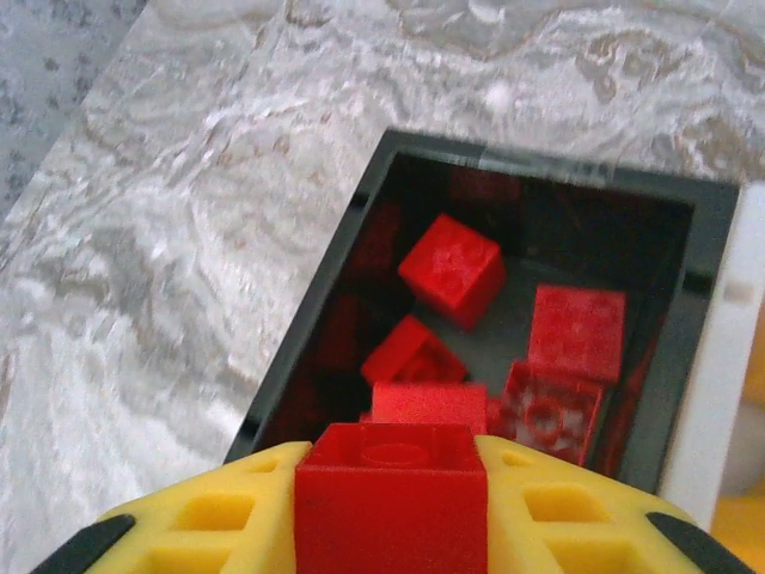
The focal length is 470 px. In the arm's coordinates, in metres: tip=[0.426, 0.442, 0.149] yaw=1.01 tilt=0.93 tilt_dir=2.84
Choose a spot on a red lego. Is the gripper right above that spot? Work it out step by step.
Red lego: at (392, 514)
Where the gripper would land: (389, 464)
Error right in the picture ≈ 0.008 m
Error up in the picture ≈ -0.009 m
Picture right, in the arm's axes = (cos(yaw), sin(yaw)) = (cos(1.01), sin(1.01)) = (0.532, 0.847)
Picture up, in the arm's axes = (-sin(yaw), cos(yaw)) = (-0.847, 0.532)
Move = error right × picture right + error up × picture up = 0.008 × (0.532, 0.847) + (-0.009) × (-0.847, 0.532) = (0.012, 0.002) m
Goal = tip + move = (0.426, 0.442) + (0.012, 0.002) = (0.438, 0.444) m
Distance to move = √(0.012² + 0.002²) = 0.012 m
Lined up (within 0.02 m)? 0.012 < 0.02, so yes
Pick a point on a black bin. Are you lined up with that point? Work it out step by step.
Black bin: at (308, 349)
Where the gripper would land: (389, 464)
Error right in the picture ≈ -0.045 m
Error up in the picture ≈ 0.043 m
Picture right, in the arm's axes = (cos(yaw), sin(yaw)) = (cos(1.01), sin(1.01)) = (0.532, 0.847)
Picture up, in the arm's axes = (-sin(yaw), cos(yaw)) = (-0.847, 0.532)
Move = error right × picture right + error up × picture up = -0.045 × (0.532, 0.847) + 0.043 × (-0.847, 0.532) = (-0.060, -0.015) m
Goal = tip + move = (0.426, 0.442) + (-0.060, -0.015) = (0.366, 0.427) m
Distance to move = √((-0.060)² + (-0.015)²) = 0.062 m
Lined up (within 0.02 m)? 0.062 ≥ 0.02, so no
